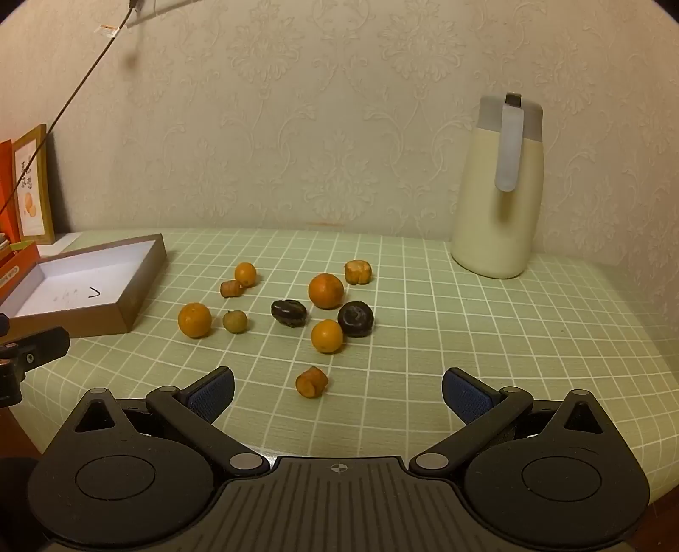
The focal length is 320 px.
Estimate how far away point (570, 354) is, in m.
0.311
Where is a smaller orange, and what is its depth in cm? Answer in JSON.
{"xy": [326, 334], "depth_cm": 31.7}
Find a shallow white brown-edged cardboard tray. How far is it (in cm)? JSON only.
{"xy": [90, 290], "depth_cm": 41.8}
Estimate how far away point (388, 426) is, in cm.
25.1
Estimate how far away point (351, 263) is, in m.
0.433
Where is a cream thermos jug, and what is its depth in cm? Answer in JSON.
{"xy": [500, 187], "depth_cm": 33.4}
